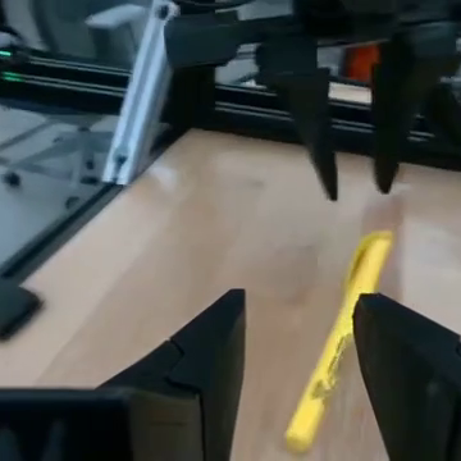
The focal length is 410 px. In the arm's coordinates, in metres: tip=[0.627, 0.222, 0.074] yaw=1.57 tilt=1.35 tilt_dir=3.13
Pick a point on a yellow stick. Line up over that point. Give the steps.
Yellow stick: at (339, 339)
Where the gripper would land: (284, 441)
Gap right in the picture: about 0.027 m
Gap up in the picture: about 0.047 m
Picture right, in the arm's axes = (cos(yaw), sin(yaw)) = (cos(1.57), sin(1.57)) = (0.001, 1.000)
Picture up, in the arm's axes = (-sin(yaw), cos(yaw)) = (-1.000, 0.001)
Move = gap right * picture right + gap up * picture up = 0.027 * (0.001, 1.000) + 0.047 * (-1.000, 0.001) = (-0.047, 0.027) m
Goal = tip + move = (0.627, 0.222) + (-0.047, 0.027) = (0.580, 0.249) m
Distance to move = sqrt((-0.047)^2 + 0.027^2) = 0.054 m
Lined up before moving (within 0.02 m)? 0.054 >= 0.02, so no
